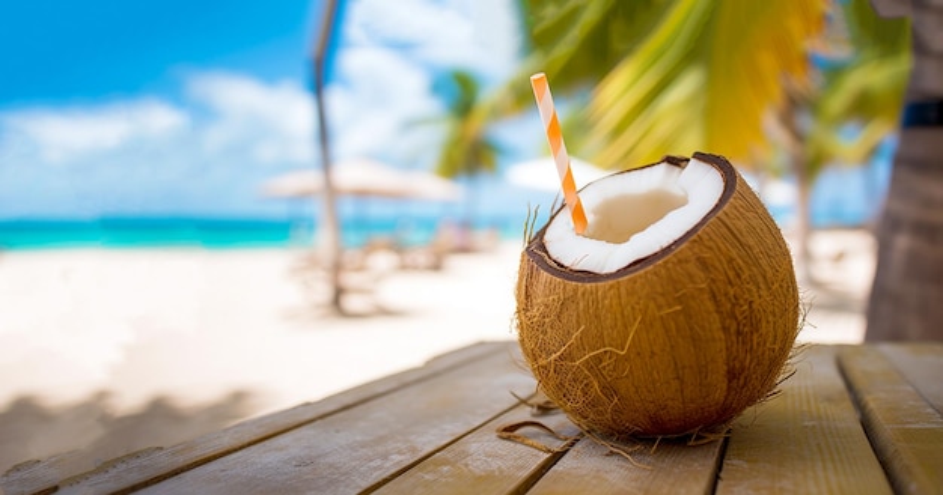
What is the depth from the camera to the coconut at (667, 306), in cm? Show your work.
Edge pixels: (514, 294), (799, 296)
Real size parallel to the image plane: about 11.3 cm
Size in the image = sqrt((799 - 514)^2 + (296 - 294)^2) = 285 px
Focal length: about 690 px
Distance from the camera = focal length * real size / size in the image = 690 * 11.3 / 285 = 27.4 cm
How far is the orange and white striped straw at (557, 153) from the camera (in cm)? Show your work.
Edge pixels: (536, 74), (583, 235)
Real size parallel to the image plane: about 7.5 cm
Size in the image = sqrt((583 - 536)^2 + (235 - 74)^2) = 168 px
Distance from the camera = focal length * real size / size in the image = 690 * 7.5 / 168 = 30.8 cm
